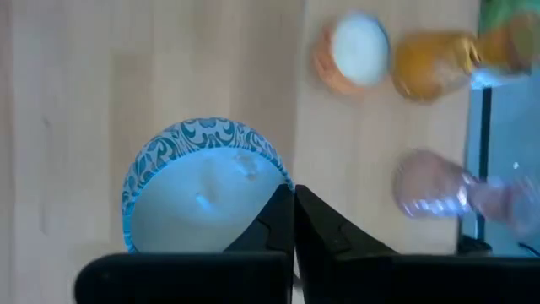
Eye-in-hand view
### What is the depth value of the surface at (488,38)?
Around 19.3 cm

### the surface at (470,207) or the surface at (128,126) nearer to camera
The surface at (470,207)

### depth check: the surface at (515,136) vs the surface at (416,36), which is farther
The surface at (515,136)

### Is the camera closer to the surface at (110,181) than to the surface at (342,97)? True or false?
False

